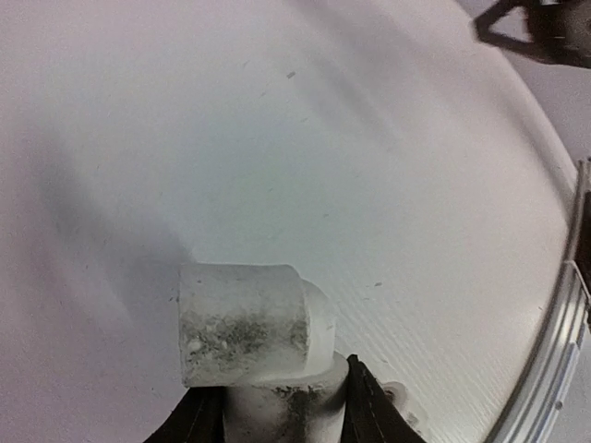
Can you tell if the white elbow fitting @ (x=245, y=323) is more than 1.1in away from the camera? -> yes
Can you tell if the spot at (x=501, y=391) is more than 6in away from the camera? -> yes
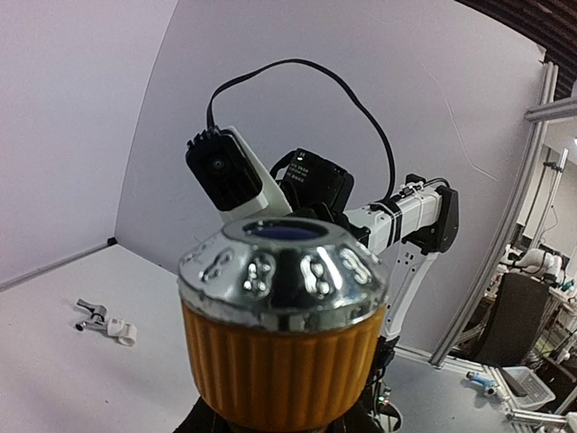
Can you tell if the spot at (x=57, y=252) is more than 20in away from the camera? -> yes
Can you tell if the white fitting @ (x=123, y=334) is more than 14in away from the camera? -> yes
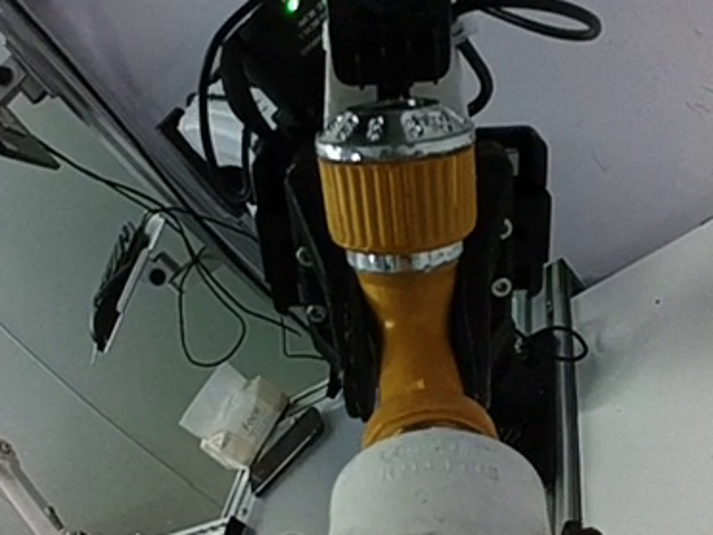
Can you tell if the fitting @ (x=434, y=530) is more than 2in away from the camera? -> yes
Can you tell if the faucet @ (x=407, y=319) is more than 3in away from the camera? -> yes
